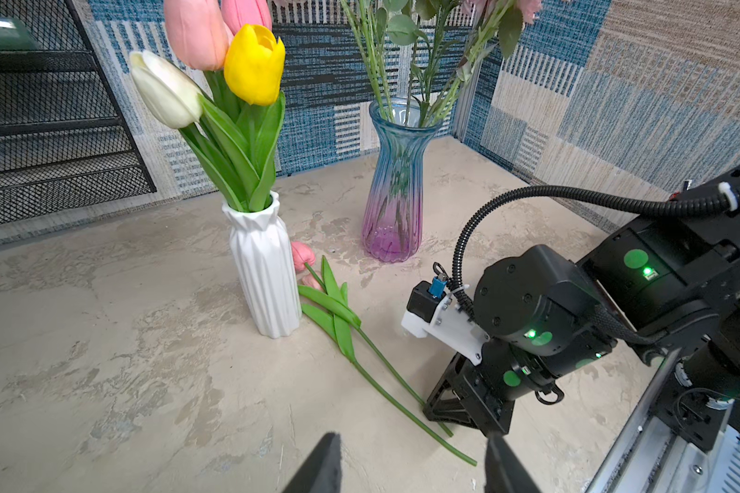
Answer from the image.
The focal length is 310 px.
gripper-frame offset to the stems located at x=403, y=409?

Left: 15 mm, down: 215 mm, forward: 199 mm.

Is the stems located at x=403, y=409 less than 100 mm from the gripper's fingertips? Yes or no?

No.

